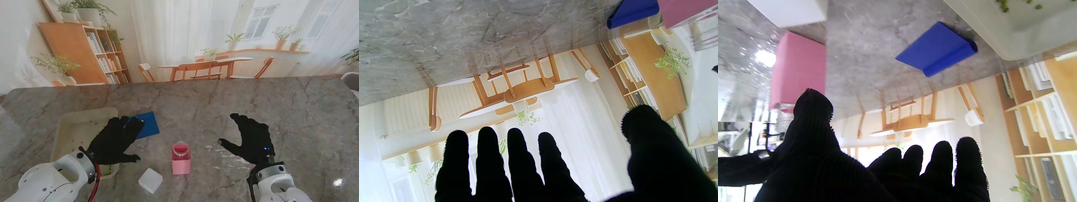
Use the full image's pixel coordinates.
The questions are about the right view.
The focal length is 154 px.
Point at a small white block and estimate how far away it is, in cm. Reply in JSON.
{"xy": [788, 11], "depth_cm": 14.8}
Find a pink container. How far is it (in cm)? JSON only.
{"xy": [799, 67], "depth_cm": 21.1}
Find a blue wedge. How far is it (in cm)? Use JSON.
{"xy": [939, 48], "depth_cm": 27.5}
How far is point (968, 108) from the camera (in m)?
0.465
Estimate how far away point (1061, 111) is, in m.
0.323
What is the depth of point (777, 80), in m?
0.205
